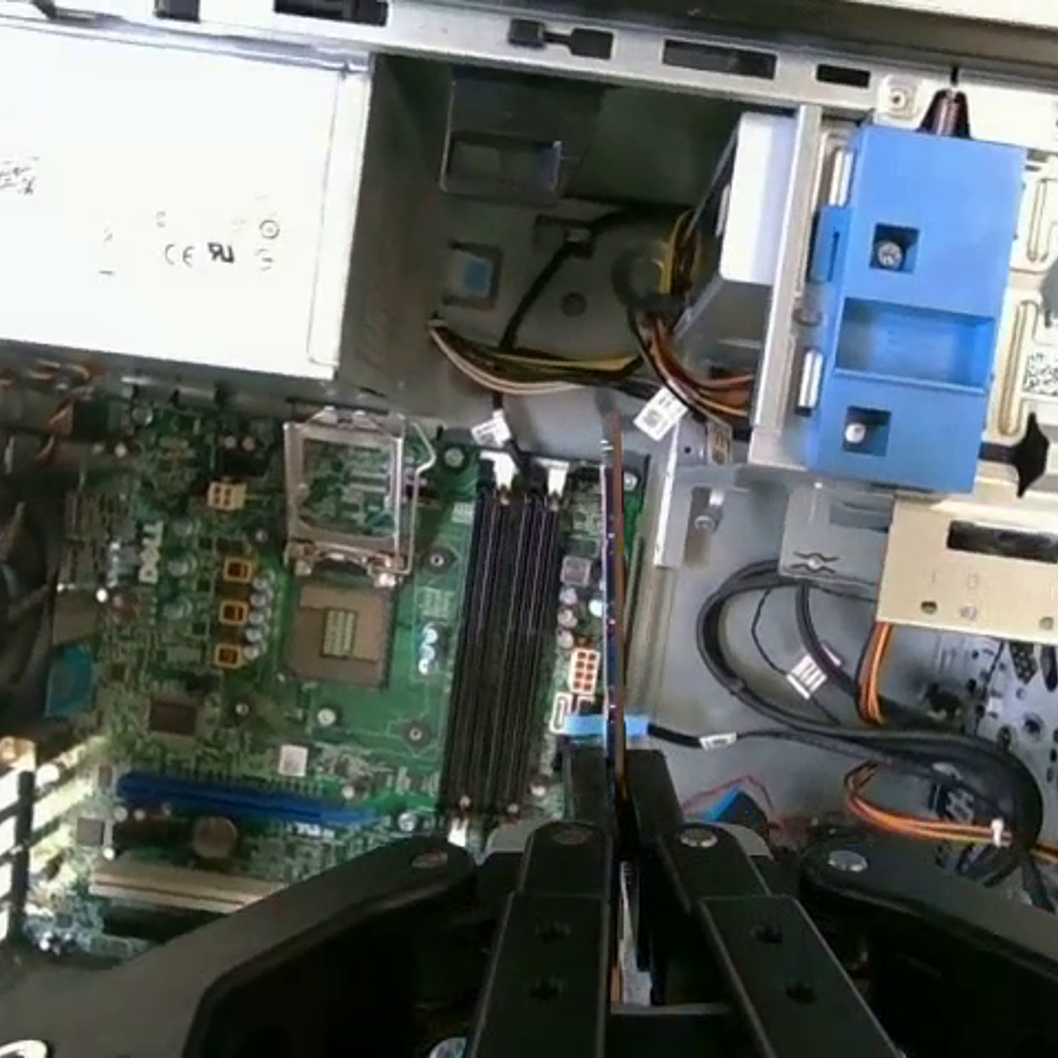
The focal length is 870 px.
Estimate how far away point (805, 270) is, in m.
0.21
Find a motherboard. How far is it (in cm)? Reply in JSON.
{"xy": [329, 660], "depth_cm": 36.6}
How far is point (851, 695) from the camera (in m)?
0.35
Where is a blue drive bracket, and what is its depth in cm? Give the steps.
Pixel: (909, 265)
Endpoints: (875, 480), (930, 134)
Size in the image = √((930 − 875)² + (480 − 134)²) = 350 px
Physical size ≈ 8.1 cm
Distance from the camera = focal length × physical size / size in the image = 870 × 8.1 / 350 = 20.1 cm
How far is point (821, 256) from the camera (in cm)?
21.0
